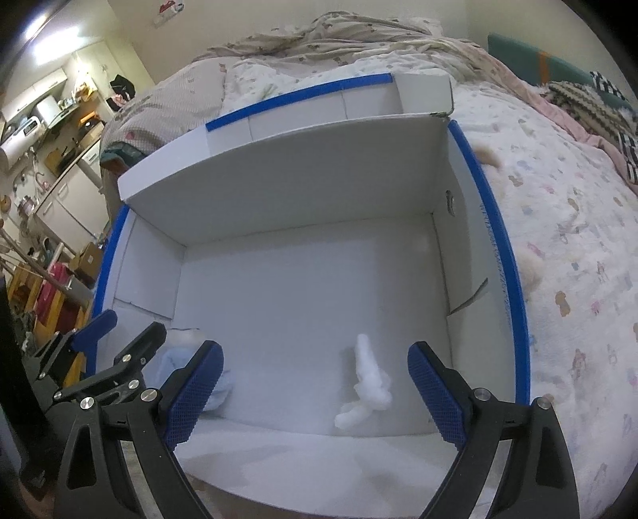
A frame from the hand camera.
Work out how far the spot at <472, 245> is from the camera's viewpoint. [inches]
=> About 5.5 inches from the camera.
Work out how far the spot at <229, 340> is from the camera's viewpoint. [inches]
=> 9.7 inches or so.
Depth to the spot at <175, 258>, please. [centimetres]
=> I'd say 29.8 centimetres.
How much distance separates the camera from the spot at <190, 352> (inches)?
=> Its depth is about 8.6 inches.
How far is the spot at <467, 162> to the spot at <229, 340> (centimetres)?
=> About 26.5 centimetres.
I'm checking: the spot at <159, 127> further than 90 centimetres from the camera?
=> No.
